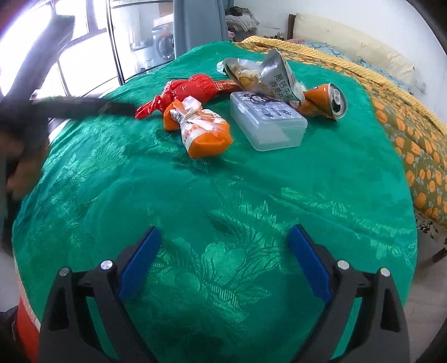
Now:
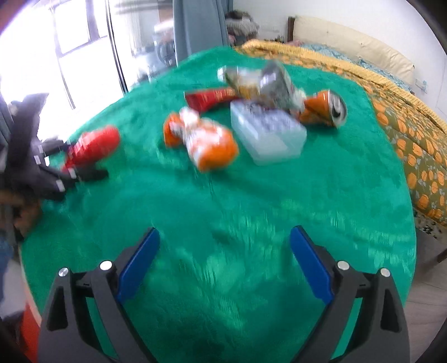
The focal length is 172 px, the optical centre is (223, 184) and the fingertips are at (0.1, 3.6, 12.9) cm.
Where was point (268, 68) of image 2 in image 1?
[270, 59]
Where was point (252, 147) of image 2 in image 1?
[252, 135]
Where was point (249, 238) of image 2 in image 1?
[249, 227]
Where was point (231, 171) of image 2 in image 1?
[230, 159]
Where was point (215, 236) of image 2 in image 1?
[214, 224]
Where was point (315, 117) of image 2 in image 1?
[315, 109]
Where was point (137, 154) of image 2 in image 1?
[135, 142]
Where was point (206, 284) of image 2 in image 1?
[204, 275]
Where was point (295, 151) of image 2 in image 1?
[295, 141]
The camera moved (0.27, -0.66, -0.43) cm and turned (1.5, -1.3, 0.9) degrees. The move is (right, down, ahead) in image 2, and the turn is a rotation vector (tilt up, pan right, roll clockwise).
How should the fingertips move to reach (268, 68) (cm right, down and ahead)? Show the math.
Match in image 1: (270, 59)
Lens distortion: too large to triangulate
Depth ≈ 14.9 cm
Right of the camera ≈ 4.8 cm
Down from the camera ≈ -12.4 cm
Offset = (right, down, depth) - fingertips = (4.8, -12.4, 14.9) - (0.1, 3.6, 12.9) = (4.7, -16.0, 2.0) cm
Between the fingers? no
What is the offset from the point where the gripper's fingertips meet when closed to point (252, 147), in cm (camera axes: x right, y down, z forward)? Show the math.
Match in image 1: (252, 135)
Lens distortion: small
With the camera's turn undone = (252, 135) rotated by (-1.5, 1.3, -0.9) degrees = (255, 139)
Disparity in y = 139 - 147 = -8 px, too small to triangulate
Depth ≈ 16.7 cm
Right of the camera = (x - centre x) * depth / focal length = (252 - 223) * 16.7 / 172 = 2.8 cm
Down from the camera = (y - centre y) * depth / focal length = (147 - 184) * 16.7 / 172 = -3.6 cm
Offset = (right, down, depth) - fingertips = (2.8, -3.6, 16.7) - (0.1, 3.6, 12.9) = (2.7, -7.2, 3.8) cm
Between the fingers? no
